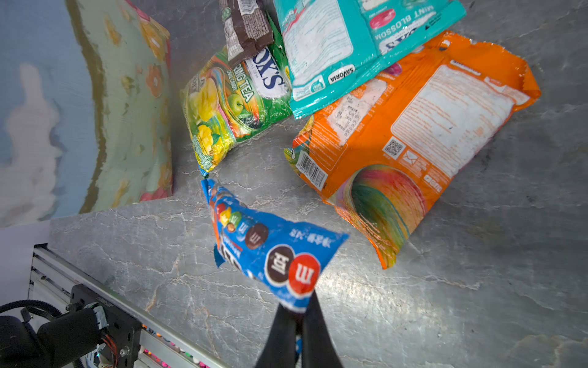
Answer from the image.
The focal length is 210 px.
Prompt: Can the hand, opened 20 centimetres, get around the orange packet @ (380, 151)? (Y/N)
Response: Y

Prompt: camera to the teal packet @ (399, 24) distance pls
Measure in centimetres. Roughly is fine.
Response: 15 centimetres

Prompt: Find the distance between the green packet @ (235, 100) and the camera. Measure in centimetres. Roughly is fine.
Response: 21 centimetres

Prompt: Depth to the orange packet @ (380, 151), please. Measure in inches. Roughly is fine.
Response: 6 inches

